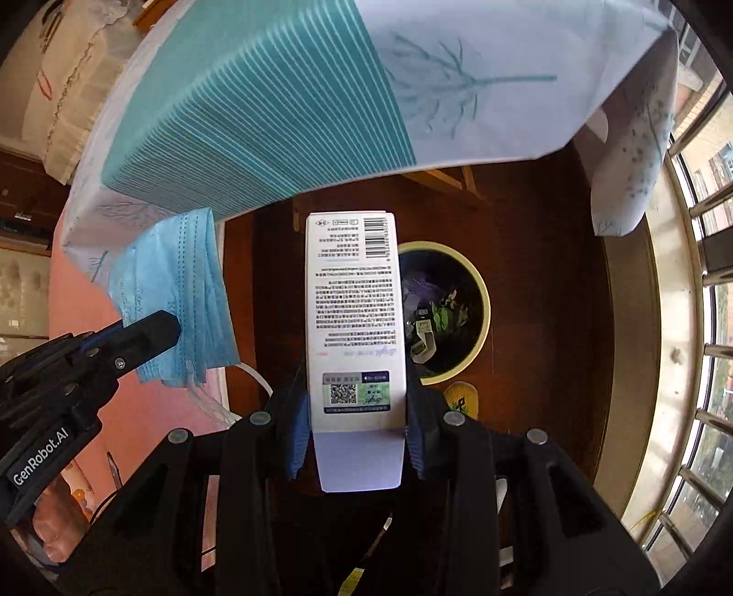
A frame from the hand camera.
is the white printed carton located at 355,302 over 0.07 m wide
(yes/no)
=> No
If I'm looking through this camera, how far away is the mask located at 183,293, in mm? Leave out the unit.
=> 125
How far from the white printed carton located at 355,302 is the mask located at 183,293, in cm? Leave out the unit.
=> 9.0
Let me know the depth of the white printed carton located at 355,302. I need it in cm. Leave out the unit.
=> 10.7
